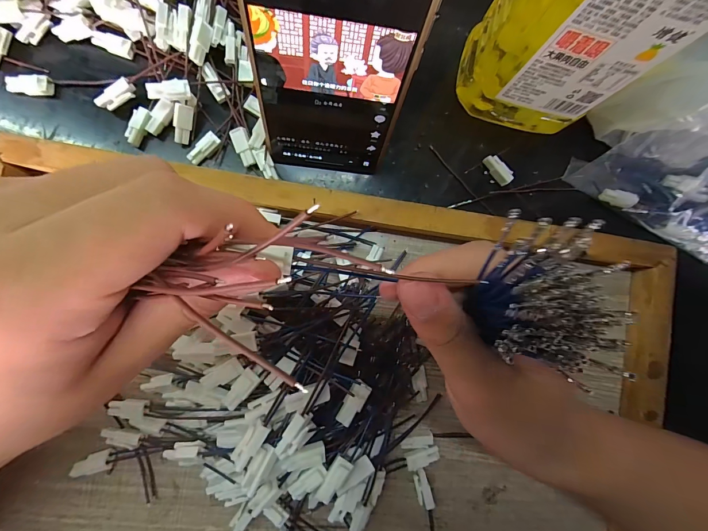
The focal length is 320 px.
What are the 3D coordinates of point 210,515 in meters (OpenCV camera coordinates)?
(-0.098, 0.170, 0.221)

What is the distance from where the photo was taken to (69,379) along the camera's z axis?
0.302 feet

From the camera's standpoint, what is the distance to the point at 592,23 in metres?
0.156

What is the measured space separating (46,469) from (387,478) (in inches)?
8.86

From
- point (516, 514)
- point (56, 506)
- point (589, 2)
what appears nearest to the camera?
point (589, 2)

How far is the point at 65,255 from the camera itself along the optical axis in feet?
0.235

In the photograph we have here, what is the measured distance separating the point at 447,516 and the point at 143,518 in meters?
0.211

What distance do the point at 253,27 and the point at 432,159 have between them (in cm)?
15.5

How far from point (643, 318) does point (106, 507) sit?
0.414 meters

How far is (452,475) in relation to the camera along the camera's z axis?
0.239m

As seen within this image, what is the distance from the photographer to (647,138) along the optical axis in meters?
0.230

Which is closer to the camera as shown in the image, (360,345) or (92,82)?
(360,345)

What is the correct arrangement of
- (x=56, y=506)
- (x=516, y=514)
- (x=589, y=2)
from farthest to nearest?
1. (x=516, y=514)
2. (x=56, y=506)
3. (x=589, y=2)

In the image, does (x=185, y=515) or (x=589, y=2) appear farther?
(x=185, y=515)

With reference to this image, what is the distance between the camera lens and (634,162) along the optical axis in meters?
0.250

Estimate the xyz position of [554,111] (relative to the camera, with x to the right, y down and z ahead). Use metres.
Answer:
(0.138, -0.106, 0.224)

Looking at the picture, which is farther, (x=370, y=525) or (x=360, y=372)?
(x=370, y=525)

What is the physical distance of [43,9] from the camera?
21.8 centimetres

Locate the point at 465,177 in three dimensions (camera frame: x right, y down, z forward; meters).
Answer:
(0.088, -0.069, 0.255)

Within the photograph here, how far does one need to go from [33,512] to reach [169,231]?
10.41 inches

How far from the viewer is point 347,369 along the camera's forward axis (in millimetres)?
195

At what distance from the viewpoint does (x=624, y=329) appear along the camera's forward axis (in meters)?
0.270

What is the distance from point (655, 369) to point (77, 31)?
0.481m
